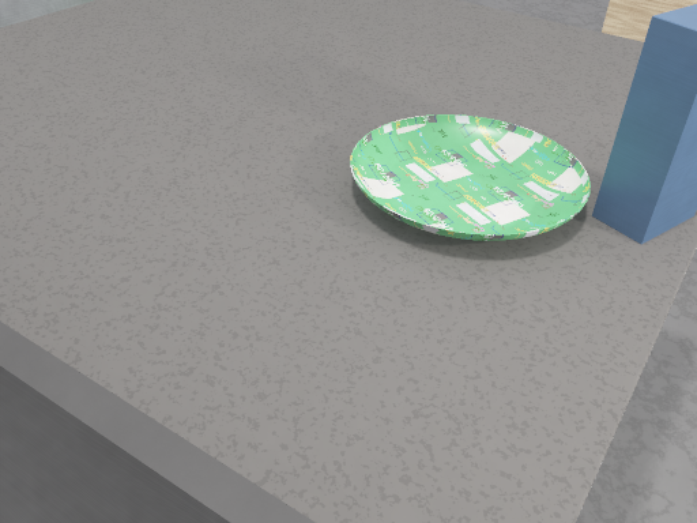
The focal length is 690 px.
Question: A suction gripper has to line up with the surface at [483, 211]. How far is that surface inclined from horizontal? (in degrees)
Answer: About 0°.

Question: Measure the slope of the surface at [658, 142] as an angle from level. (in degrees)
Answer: About 90°.

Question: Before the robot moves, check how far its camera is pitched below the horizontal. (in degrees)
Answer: About 37°.

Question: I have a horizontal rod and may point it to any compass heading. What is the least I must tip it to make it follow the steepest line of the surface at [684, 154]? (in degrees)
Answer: About 90°.

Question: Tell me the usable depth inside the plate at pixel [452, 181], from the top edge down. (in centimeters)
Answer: About 3 cm.

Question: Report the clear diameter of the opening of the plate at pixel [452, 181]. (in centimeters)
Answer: About 26 cm.

